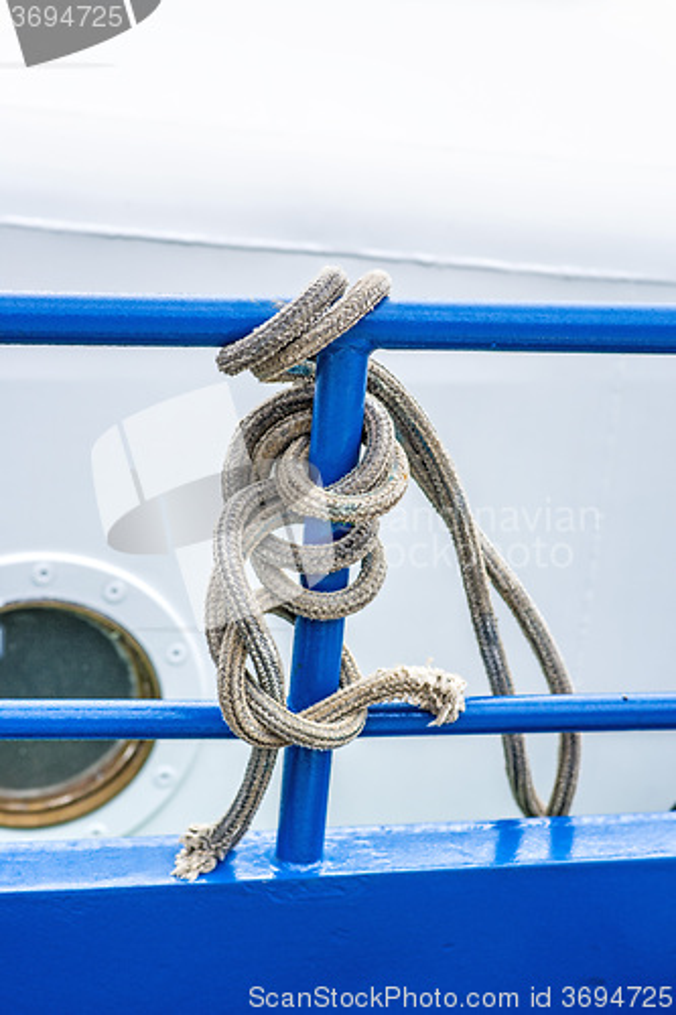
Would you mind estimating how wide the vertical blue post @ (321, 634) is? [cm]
3cm
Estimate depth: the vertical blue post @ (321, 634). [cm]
I'd say 124cm.
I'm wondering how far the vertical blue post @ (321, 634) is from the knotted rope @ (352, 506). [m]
The distance is about 0.13m.
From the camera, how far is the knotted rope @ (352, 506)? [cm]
It's roughly 117cm from the lens.
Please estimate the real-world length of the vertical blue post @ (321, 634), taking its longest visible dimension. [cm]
It's 43cm long.
